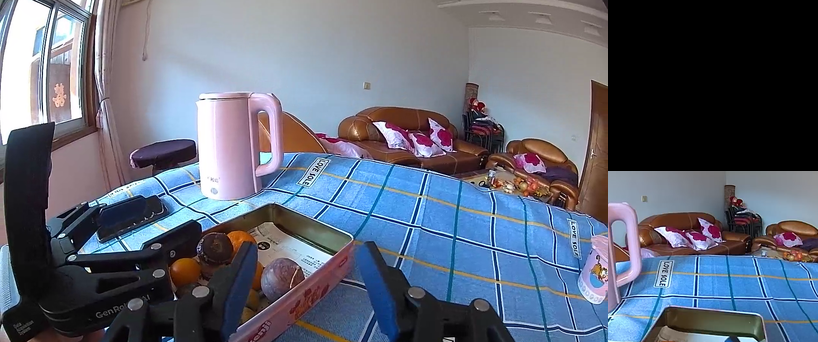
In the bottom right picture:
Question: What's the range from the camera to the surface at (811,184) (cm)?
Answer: 369.5 cm.

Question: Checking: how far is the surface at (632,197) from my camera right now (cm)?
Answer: 249.4 cm.

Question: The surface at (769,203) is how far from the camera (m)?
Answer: 4.212 m.

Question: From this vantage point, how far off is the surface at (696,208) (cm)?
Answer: 371.1 cm.

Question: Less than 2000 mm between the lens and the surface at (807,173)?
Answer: No.

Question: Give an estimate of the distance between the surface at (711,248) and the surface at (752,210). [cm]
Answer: 215.7 cm.

